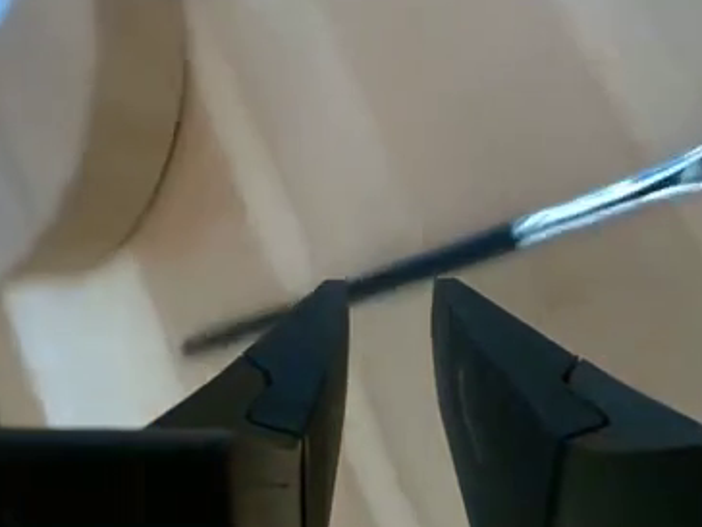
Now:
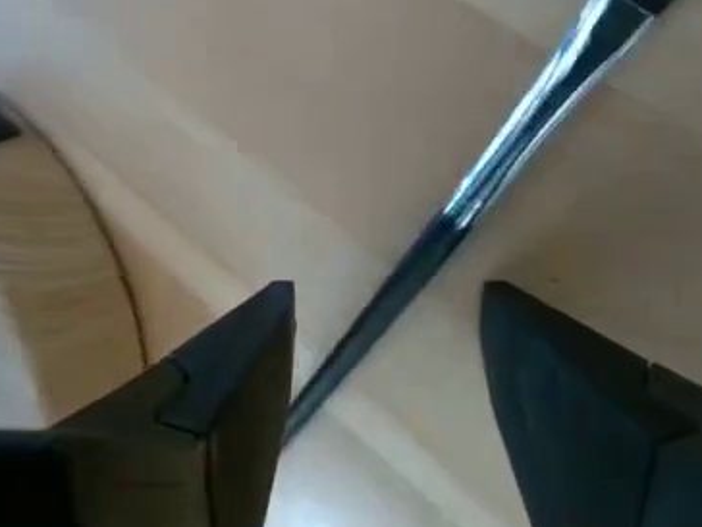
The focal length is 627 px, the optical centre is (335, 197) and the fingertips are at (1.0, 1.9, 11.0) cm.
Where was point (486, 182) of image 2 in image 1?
[556, 223]
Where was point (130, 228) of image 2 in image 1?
[206, 93]
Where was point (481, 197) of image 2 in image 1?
[540, 230]
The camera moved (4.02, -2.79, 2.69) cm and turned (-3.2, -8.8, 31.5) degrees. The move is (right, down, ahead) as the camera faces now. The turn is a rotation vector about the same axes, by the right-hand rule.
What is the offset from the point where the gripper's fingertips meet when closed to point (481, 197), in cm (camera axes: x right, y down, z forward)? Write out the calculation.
Match in image 1: (540, 230)
Lens distortion: small
With the camera's turn undone = (540, 230) rotated by (3.2, 8.8, -31.5) degrees = (625, 51)
Disparity in y = 51 - 197 = -146 px
Pixels from centre = 51 - 197 = -146 px
Depth = (focal length × move down - pixels from centre × move ahead) / disparity = (627 × (-2.79) - (-146) × 2.69) / (-146) = (-1749.33 - (-392.74)) / (-146) = -1356.59 / (-146) = 9.3 cm
Right of the camera = (x - centre x) × depth / focal length = (481 - 335) × 9.3 / 627 = 2.2 cm
Down from the camera = (y - centre y) × depth / focal length = (197 - 197) × 9.3 / 627 = 0.0 cm
From the fingertips = (right, down, depth) - fingertips = (2.2, 0.0, 9.3) - (1.0, 1.9, 11.0) = (1.2, -1.9, -1.7) cm
Is that point where the fingertips would close? no
